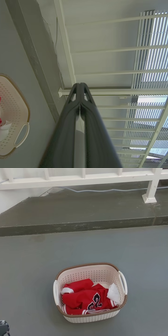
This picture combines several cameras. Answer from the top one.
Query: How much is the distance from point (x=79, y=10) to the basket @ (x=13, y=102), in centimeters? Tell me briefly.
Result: The basket @ (x=13, y=102) lies at a distance from point (x=79, y=10) of about 83.2 cm.
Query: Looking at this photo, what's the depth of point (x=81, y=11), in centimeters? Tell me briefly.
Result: Along the camera's viewing axis, point (x=81, y=11) is 89.1 cm out.
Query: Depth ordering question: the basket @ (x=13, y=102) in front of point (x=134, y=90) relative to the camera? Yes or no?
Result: Yes.
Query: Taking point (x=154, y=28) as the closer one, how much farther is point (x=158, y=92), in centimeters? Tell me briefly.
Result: With point (x=154, y=28) set to zero depth, point (x=158, y=92) sits at 19.5 cm.
